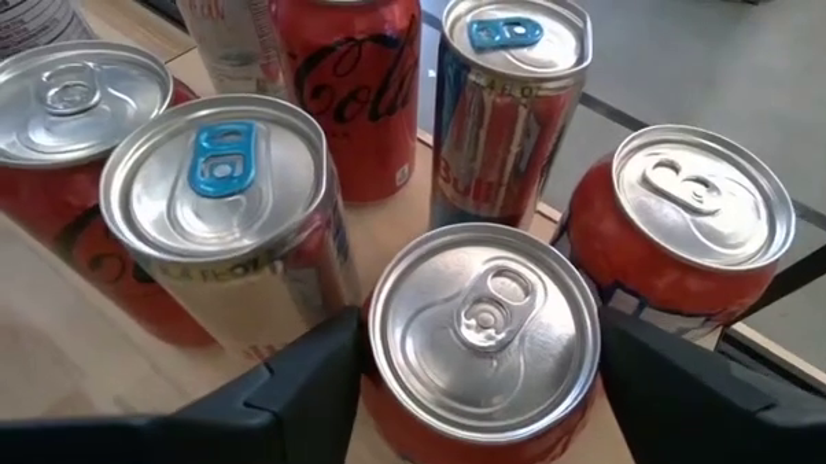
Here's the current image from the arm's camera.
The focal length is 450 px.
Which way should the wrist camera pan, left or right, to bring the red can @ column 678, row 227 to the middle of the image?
right
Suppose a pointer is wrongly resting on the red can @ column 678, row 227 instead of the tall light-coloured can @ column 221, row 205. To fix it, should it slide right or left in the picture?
left
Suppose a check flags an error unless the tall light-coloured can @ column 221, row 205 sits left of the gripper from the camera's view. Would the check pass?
yes
